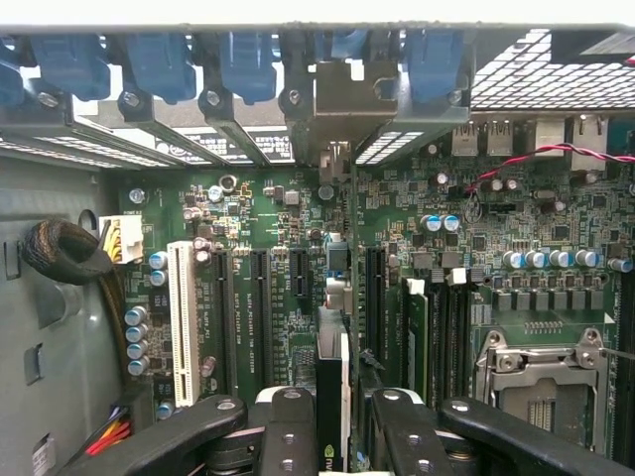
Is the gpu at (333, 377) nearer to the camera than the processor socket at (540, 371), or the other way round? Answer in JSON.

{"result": "gpu"}

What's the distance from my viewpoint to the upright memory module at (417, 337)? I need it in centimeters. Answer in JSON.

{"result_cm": 19.4}

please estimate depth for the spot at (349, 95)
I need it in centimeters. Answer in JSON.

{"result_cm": 9.2}

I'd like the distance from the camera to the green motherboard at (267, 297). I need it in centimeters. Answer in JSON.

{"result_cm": 20.9}

